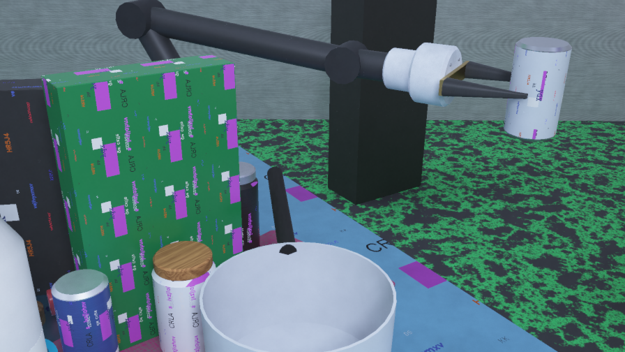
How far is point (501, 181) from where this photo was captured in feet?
8.741

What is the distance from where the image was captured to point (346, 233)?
0.949m

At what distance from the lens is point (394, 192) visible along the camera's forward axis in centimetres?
252.2

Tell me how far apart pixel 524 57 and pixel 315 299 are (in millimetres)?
393

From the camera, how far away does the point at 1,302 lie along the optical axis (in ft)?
1.370

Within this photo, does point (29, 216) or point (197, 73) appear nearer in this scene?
point (197, 73)

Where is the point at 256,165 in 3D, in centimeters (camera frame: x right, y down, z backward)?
(-11.8, -2.3, -121.9)

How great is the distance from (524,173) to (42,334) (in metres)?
2.587

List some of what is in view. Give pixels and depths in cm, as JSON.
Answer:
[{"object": "jar", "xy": [181, 294], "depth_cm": 62.5}, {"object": "box", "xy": [146, 171], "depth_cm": 62.6}, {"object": "can", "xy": [540, 86], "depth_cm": 71.7}]

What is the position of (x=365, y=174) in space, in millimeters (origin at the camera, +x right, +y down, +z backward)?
(216, -7, -2388)

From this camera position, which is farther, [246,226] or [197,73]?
[246,226]

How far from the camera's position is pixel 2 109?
68.1 cm

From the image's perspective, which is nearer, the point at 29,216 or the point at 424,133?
the point at 29,216

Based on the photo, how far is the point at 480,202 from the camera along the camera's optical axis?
245.8 centimetres

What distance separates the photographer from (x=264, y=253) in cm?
68.0

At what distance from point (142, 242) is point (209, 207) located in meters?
0.087

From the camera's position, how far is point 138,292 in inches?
26.33

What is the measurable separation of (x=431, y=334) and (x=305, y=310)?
157mm
